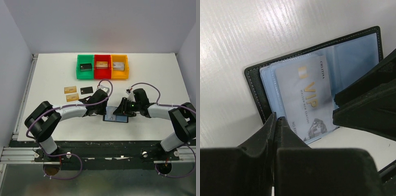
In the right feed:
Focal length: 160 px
Identify whether the silver card at pixel x=307, y=94 is left or right of the gripper in the image.
Right
left/right distance from the fingertips to the open card holder at pixel x=255, y=89
Left 2.3 centimeters
How far is the open card holder at pixel x=255, y=89 beyond where the jaws currently end, along the gripper axis?
2.5 centimeters
I'd like the distance from the camera to the silver card at pixel x=307, y=94.
16.5 centimeters
